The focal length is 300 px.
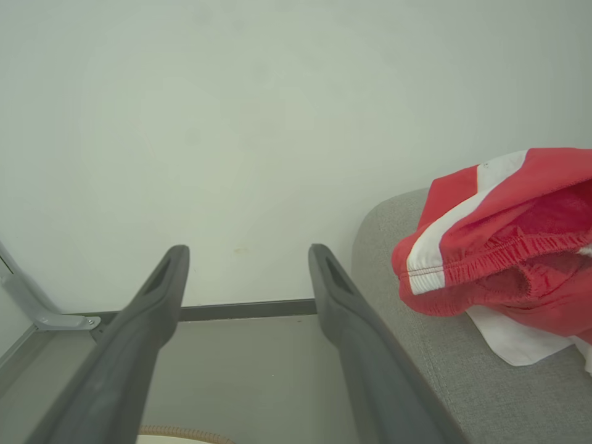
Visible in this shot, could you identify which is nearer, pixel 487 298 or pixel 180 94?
pixel 487 298

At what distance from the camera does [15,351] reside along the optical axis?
0.669 metres

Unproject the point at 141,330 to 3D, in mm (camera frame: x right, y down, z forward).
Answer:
(-39, 27, 70)

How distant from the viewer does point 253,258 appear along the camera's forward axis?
663 millimetres

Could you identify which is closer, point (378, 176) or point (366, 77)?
point (366, 77)

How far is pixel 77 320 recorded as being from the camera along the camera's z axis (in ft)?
2.405

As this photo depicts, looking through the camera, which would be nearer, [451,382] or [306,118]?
[451,382]

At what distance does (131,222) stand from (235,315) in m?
0.339

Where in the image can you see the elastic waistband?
(531, 246)

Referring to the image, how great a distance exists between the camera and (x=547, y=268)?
20.5cm

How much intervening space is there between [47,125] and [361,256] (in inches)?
24.48

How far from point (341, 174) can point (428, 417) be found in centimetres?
52.1

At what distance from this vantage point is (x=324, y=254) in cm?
10.3

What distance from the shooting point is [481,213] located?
7.80 inches

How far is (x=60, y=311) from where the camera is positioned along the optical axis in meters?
0.785

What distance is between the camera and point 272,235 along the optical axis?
630 mm

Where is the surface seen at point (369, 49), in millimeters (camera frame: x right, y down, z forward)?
(103, -247, 463)

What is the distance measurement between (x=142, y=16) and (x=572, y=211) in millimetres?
563
